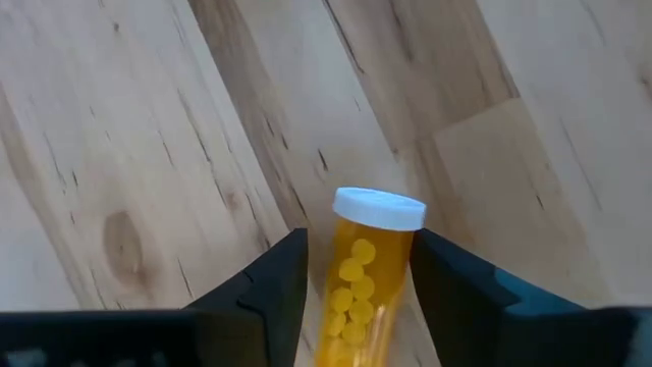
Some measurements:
Prompt: For this image, determine the depth of the spot at pixel (503,274). Answer in centimetres. Tell me briefly.
Response: Maybe 7.2 cm.

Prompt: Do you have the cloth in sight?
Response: no

Prompt: camera to the spot at pixel (143,258) distance pls
Answer in centimetres. Tell me briefly.
Response: Approximately 12.6 cm.

Prompt: Can you see the orange pill bottle?
Response: yes

